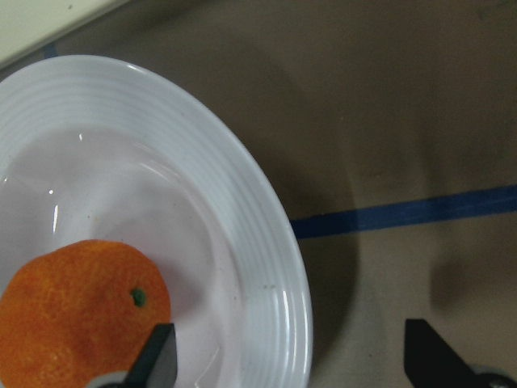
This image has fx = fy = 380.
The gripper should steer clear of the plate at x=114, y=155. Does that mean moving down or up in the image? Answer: down
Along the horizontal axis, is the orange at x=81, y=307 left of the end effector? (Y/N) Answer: Y
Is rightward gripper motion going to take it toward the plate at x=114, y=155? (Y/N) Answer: N
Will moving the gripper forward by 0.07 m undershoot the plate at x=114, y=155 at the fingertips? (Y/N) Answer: N
